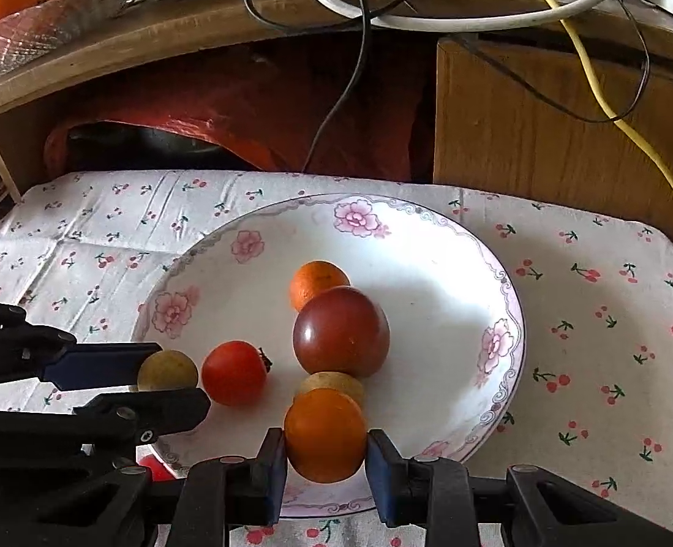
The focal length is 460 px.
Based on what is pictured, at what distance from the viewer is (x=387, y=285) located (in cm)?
24.3

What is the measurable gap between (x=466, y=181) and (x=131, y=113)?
0.944 feet

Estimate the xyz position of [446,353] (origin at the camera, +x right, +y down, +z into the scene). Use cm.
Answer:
(5.1, 3.6, 20.3)

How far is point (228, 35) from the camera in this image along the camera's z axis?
0.242 metres

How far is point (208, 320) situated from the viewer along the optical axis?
23.3 centimetres

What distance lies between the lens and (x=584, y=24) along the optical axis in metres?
0.197

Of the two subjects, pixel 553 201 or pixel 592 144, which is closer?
pixel 592 144

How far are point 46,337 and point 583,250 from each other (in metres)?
0.277

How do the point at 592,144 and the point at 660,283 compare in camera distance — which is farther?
the point at 592,144

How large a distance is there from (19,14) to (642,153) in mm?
409

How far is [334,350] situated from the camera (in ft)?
0.590

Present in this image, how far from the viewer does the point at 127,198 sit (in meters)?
0.338

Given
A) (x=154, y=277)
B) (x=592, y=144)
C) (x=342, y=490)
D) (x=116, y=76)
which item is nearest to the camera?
(x=342, y=490)

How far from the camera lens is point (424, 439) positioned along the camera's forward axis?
6.71 inches

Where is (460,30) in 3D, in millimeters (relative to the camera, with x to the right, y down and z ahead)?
(62, -124, 200)

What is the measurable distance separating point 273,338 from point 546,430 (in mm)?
139

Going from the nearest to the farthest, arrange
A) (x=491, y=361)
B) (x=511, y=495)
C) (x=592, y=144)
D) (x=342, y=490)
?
(x=511, y=495), (x=342, y=490), (x=491, y=361), (x=592, y=144)

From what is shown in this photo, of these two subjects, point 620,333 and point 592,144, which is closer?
point 620,333

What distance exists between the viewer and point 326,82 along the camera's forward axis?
38.6 centimetres

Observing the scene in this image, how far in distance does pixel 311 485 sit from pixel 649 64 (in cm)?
26.9

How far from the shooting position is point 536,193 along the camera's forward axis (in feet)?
0.912

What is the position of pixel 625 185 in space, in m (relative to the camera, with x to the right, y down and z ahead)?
(0.186, -0.062, 0.248)

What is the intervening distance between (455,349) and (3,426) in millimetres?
181
